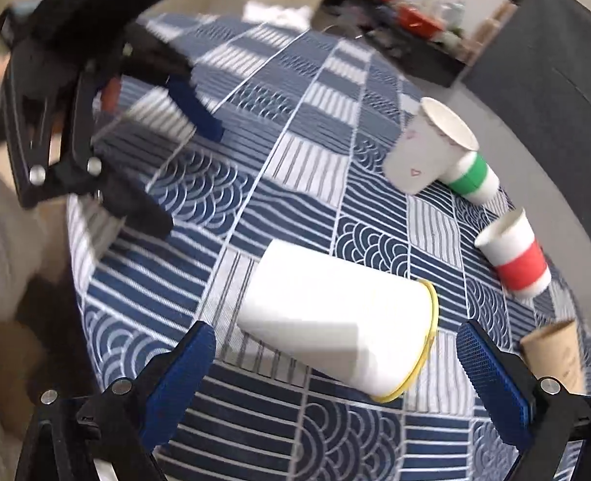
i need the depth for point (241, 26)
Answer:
About 42.6 cm from the camera.
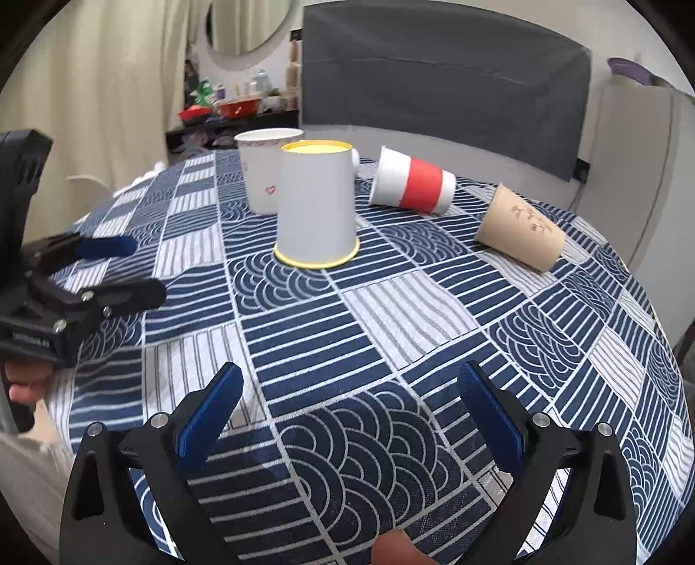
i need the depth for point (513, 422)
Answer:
About 6.4 cm from the camera.
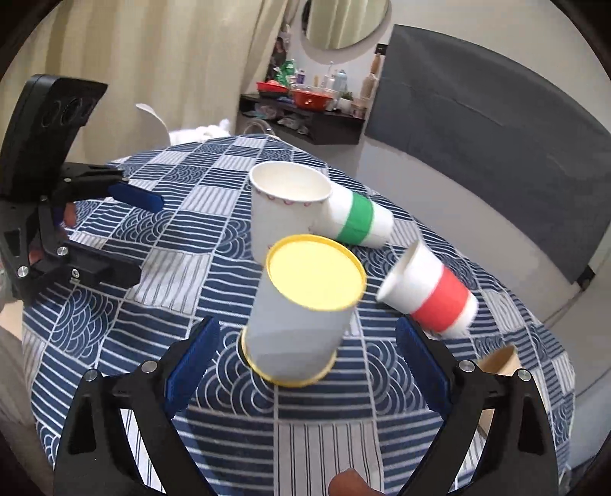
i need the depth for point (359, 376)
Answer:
About 16.6 cm from the camera.
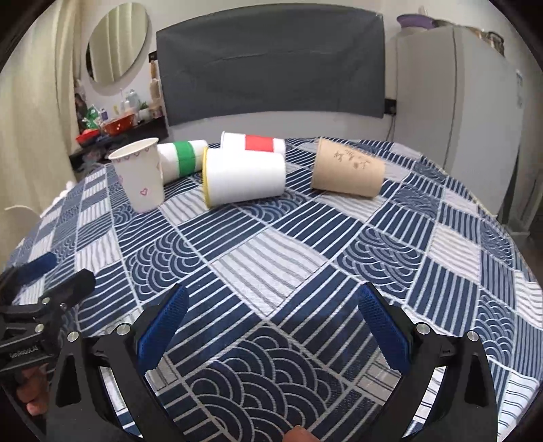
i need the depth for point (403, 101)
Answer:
About 71.5 cm from the camera.
